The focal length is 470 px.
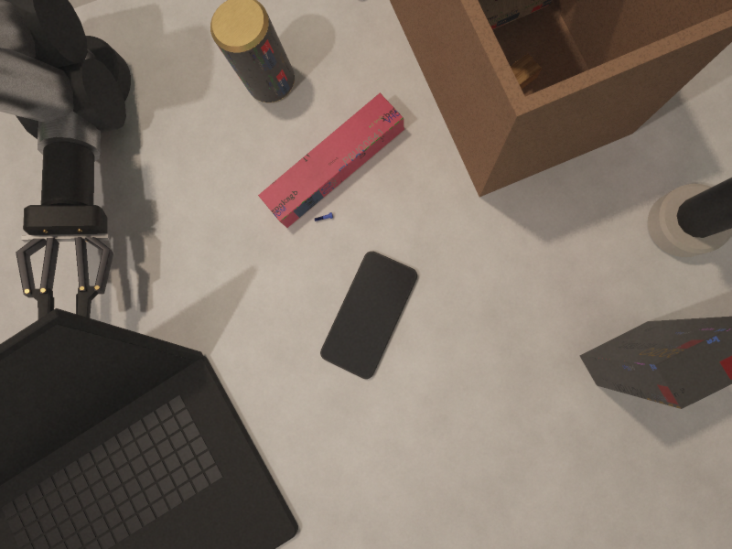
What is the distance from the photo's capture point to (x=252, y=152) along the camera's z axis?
0.626 meters

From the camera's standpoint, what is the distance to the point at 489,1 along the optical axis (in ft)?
1.797

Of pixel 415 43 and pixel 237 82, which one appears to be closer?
pixel 415 43

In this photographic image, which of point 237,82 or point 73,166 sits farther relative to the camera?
point 237,82

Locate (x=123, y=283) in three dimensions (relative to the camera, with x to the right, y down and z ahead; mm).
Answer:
(-317, 11, 621)

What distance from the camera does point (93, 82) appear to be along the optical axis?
0.571 m

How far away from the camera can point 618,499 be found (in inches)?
20.80

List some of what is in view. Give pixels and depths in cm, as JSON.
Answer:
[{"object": "box", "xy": [666, 360], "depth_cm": 37.6}, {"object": "phone", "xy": [369, 315], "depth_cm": 57.4}, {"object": "can", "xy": [252, 48], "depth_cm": 51.6}]

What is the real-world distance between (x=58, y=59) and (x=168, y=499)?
20.64 inches

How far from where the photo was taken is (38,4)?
1.660ft

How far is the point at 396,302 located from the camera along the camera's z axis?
1.880 ft

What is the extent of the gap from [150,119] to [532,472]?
2.171 feet

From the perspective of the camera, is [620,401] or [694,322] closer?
[694,322]

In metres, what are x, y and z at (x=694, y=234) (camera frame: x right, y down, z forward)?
(0.358, -0.043, 0.516)

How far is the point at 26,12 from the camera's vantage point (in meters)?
0.499

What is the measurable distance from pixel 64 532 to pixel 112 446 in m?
0.115

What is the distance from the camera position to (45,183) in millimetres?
542

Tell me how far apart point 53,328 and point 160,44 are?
1.489ft
